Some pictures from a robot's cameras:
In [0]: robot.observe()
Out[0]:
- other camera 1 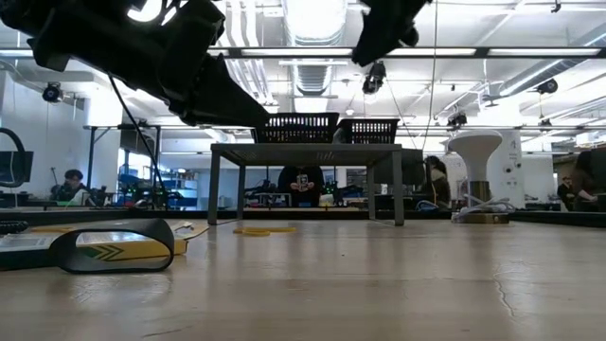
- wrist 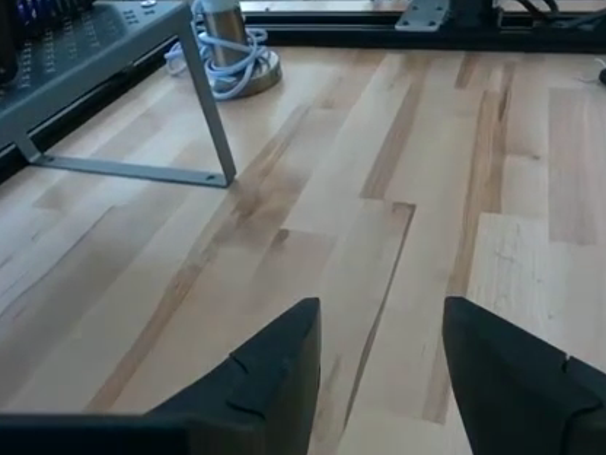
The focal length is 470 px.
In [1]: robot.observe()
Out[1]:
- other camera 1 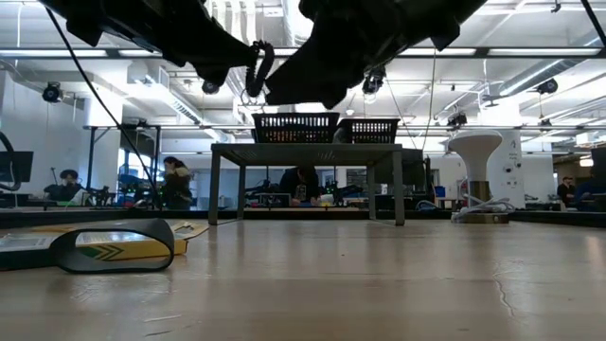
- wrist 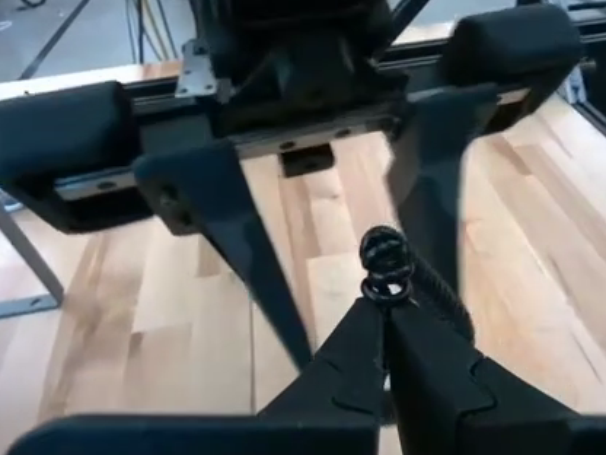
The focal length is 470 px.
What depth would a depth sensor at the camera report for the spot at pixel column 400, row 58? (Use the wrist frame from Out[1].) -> ~59.7 centimetres.
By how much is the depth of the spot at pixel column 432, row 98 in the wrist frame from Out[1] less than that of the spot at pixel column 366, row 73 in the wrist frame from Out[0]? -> 36.0 centimetres.
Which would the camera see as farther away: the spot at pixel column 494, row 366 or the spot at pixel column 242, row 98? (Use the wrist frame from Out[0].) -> The spot at pixel column 242, row 98.
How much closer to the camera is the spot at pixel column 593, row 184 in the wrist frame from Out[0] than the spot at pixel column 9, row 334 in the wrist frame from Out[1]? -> 4.8 centimetres.
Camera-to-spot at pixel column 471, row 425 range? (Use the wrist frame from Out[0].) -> ~8.7 centimetres.
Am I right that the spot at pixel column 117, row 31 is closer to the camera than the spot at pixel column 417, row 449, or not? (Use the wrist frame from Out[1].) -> No.
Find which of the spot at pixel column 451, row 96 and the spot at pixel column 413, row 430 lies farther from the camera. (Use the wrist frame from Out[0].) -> The spot at pixel column 451, row 96.
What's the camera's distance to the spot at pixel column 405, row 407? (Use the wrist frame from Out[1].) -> ~8.4 centimetres.
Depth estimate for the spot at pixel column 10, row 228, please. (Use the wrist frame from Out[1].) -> ~32.9 centimetres.
